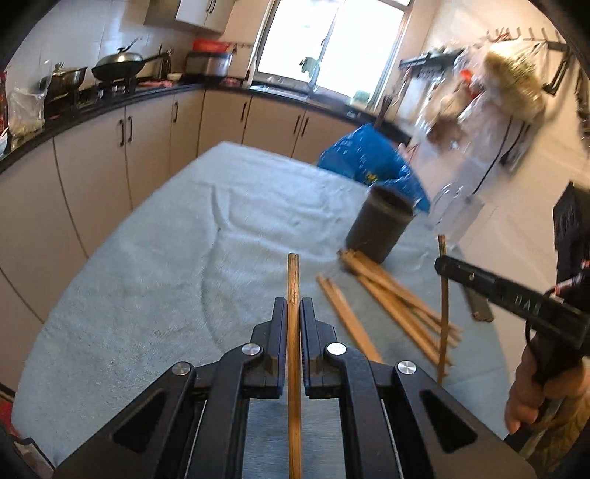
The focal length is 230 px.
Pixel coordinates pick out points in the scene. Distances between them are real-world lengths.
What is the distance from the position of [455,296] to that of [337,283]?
27.1cm

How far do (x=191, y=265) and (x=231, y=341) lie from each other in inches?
4.06

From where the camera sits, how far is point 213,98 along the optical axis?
125.0 centimetres

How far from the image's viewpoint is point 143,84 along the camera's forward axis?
2.788 feet

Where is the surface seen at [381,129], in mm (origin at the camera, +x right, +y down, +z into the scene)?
(614, -815, 1351)

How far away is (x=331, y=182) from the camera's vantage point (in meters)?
0.53

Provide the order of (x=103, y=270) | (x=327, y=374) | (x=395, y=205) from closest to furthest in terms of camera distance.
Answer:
(x=327, y=374) < (x=103, y=270) < (x=395, y=205)

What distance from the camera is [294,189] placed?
1.474 feet

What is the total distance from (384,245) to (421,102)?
1418 millimetres

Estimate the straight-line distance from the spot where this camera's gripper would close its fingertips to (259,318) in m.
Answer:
0.11

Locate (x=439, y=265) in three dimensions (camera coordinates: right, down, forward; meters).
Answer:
(0.129, 0.017, 0.171)

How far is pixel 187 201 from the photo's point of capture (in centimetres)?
32.8

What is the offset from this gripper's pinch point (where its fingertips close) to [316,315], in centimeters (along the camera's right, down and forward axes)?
(2.7, 4.6, 12.1)

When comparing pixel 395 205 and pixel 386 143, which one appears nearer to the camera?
pixel 395 205

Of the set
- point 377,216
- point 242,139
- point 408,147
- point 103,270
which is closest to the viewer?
point 103,270

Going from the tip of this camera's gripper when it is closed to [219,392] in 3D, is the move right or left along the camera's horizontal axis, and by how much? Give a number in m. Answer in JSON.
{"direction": "left", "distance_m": 0.023}

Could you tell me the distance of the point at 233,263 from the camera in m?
0.27

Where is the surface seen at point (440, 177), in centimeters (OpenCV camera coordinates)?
(67.9, -31.9, 85.8)

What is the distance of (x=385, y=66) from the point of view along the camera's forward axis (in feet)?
4.53

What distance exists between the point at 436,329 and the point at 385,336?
105mm

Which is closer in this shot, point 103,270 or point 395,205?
point 103,270

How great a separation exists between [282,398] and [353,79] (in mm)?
2158

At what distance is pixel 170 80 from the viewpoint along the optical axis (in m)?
1.11

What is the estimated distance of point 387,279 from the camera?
31.9cm

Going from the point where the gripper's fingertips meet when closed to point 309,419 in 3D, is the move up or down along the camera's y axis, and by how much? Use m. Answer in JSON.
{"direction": "down", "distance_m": 0.124}

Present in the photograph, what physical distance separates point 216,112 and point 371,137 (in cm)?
114.1

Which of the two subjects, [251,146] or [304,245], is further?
[251,146]
